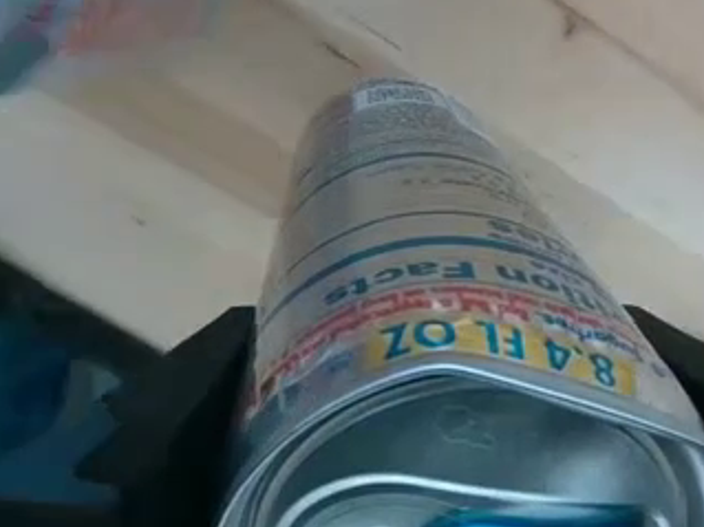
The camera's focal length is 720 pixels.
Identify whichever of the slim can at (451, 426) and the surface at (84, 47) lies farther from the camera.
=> surface at (84, 47)
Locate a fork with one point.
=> fork not found
